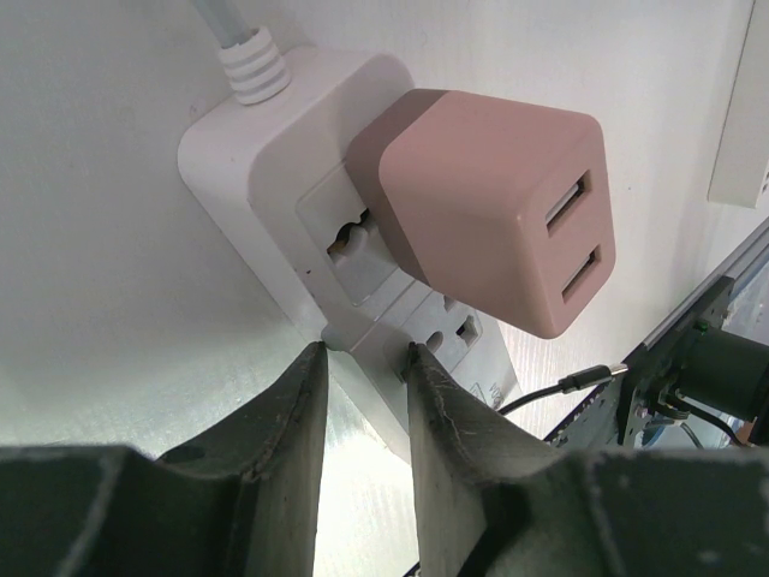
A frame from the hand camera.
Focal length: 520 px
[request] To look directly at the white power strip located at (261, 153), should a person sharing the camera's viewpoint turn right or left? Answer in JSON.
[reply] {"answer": "left"}
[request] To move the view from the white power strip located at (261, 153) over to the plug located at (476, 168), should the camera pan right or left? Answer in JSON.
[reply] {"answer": "right"}
